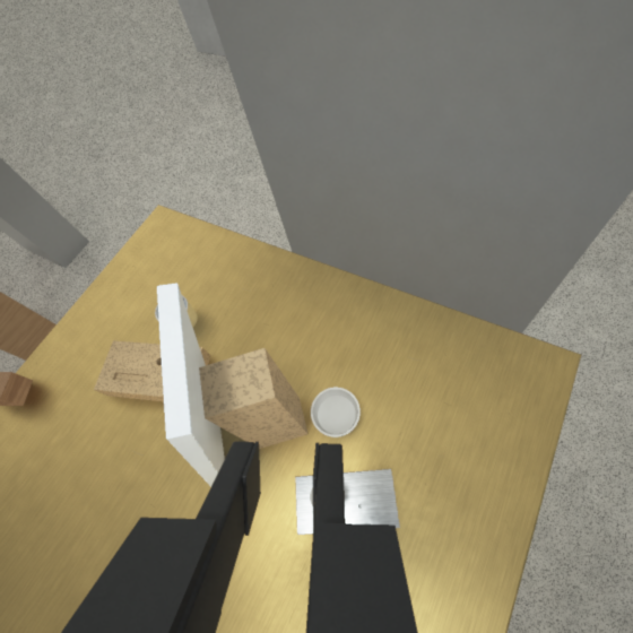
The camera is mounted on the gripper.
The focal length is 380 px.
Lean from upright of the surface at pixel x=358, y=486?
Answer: ~90 degrees
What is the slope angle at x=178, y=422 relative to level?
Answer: ~15 degrees
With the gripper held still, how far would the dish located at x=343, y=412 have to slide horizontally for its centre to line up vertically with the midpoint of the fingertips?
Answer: ~3 inches
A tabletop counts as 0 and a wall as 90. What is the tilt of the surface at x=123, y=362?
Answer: ~0 degrees
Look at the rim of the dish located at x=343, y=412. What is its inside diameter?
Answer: ~2 inches
